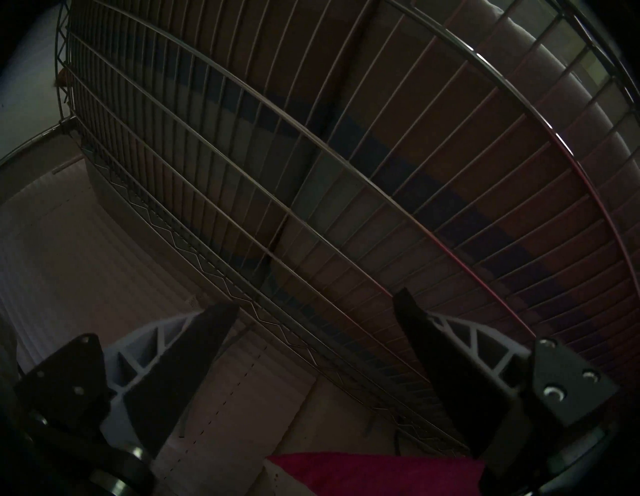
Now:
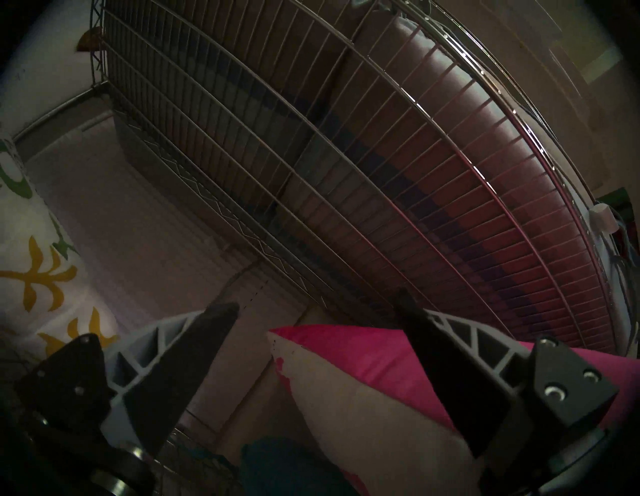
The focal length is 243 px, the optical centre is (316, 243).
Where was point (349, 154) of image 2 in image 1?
[376, 181]
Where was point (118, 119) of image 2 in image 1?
[87, 160]
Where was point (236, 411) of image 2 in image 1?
out of view
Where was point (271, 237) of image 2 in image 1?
[265, 298]
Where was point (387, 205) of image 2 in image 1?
[441, 257]
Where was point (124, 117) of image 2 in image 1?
[91, 156]
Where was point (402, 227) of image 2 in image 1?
[463, 288]
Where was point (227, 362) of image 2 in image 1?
[219, 456]
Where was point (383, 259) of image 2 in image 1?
hidden
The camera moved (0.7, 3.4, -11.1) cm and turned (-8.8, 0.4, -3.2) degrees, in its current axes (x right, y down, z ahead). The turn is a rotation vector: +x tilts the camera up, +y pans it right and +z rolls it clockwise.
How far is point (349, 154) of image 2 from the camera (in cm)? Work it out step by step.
Match in image 1: (376, 181)
Lens distortion: small
With the camera's turn undone = (376, 181) rotated by (8.8, -0.4, 3.2) degrees = (382, 143)
Parallax in x = 382 - 349 = 33 px
Pixels from centre = 382 - 316 = 66 px
Depth = (focal length · move right - pixels from centre · move ahead) / parallax = (243 · 0.7 - 66 · (-11.1)) / 33 = (170.1 - (-732.6)) / 33 = 902.7 / 33 = 27.4 cm
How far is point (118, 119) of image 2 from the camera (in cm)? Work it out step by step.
Match in image 1: (87, 160)
Lens distortion: too large to triangulate
Depth by eye ≈ 47.8 cm
